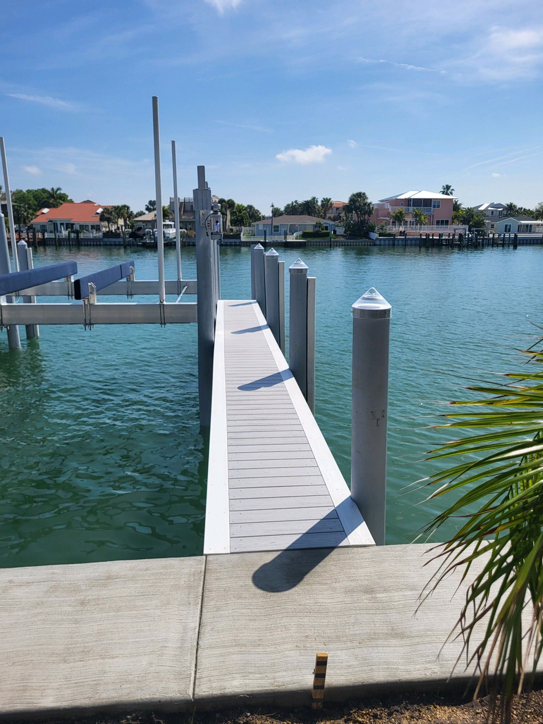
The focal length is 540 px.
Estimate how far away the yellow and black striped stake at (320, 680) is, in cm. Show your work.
Edges: (322, 652), (316, 709)
Actual span ≈ 23.0 cm
Apparent span = √((322 − 316)² + (709 − 652)²) = 57 px
Depth = focal length × actual span ÷ apparent span = 540 × 23.0 ÷ 57 = 217.9 cm
